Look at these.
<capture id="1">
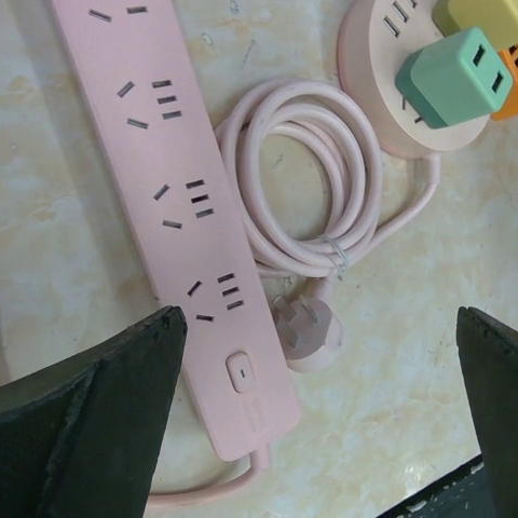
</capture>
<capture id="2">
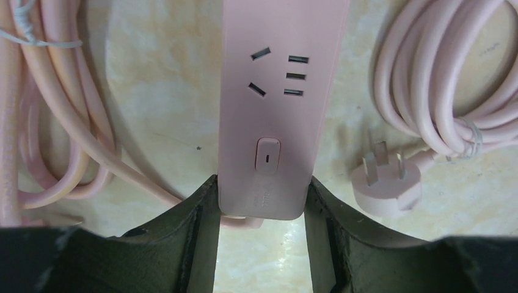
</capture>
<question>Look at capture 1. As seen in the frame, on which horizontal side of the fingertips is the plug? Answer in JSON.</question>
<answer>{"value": "right"}</answer>
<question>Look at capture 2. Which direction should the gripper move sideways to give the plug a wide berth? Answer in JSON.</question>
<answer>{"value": "left"}</answer>
